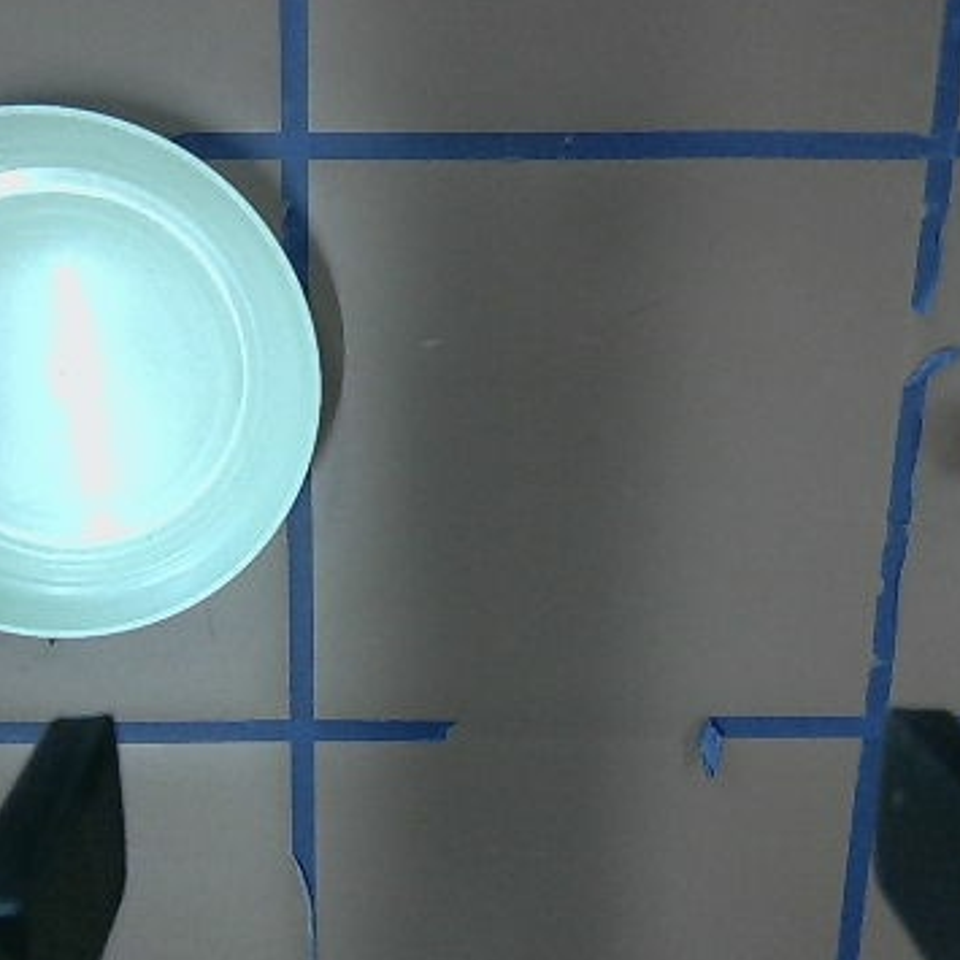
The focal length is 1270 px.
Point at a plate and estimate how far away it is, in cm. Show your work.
Position in the image: (44, 352)
Opposite edges: (45, 109), (45, 634)
Apparent span = 634 - 109 = 525 px
Actual span ≈ 19.5 cm
Distance = focal length × actual span / apparent span = 1270 × 19.5 / 525 = 47.2 cm
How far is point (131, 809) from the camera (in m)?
0.533
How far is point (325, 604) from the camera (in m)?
0.510
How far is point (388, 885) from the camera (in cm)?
54.4
